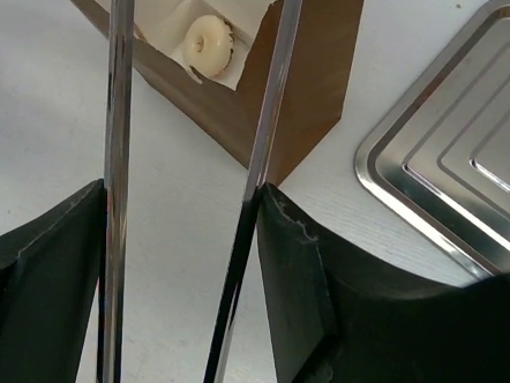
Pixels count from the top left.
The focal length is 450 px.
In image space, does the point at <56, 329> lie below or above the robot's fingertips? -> below
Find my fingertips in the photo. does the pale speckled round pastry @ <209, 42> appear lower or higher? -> higher
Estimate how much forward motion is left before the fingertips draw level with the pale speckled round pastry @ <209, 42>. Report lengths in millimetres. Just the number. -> 121
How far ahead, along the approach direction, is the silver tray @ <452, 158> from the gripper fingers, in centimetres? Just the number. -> 19.1
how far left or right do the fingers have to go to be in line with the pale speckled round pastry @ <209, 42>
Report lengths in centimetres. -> right by 1.0
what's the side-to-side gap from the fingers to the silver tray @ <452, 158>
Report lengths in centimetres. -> right by 25.7
